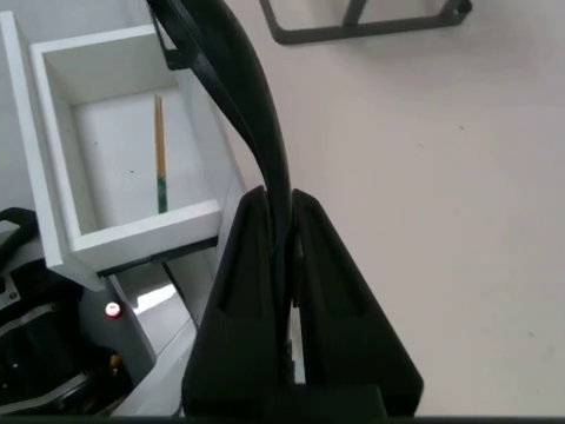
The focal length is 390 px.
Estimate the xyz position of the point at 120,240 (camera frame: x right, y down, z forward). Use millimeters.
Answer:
(-212, 38, 483)

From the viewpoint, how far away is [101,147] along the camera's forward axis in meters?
0.65

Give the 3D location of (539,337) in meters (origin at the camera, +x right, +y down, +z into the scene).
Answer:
(0.151, 0.074, 0.238)

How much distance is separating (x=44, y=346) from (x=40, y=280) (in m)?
0.12

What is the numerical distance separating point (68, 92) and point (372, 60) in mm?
566

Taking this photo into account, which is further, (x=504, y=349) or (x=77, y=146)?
(x=77, y=146)

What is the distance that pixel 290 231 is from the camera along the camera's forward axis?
11.1 centimetres

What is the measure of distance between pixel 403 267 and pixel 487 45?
201mm

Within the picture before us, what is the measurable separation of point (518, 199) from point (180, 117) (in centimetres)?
56.3

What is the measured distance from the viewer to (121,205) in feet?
2.04

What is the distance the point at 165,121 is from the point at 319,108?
494mm

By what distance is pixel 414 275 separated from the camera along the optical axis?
232 millimetres

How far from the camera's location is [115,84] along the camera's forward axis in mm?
652

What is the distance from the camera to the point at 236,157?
237 mm

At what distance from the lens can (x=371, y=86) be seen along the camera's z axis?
270mm

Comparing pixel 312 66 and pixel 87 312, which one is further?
pixel 87 312

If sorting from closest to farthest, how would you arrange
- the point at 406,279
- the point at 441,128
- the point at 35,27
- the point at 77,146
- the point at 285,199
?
1. the point at 285,199
2. the point at 406,279
3. the point at 441,128
4. the point at 77,146
5. the point at 35,27

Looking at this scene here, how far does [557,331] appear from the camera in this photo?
0.24 meters

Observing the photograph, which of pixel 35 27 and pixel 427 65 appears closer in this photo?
pixel 427 65

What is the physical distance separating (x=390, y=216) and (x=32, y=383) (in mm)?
749

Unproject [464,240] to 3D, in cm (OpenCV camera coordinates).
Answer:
(11.2, 1.8, 24.6)

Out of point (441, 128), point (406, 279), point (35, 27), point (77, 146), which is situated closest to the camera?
point (406, 279)

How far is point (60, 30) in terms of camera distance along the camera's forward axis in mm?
1127
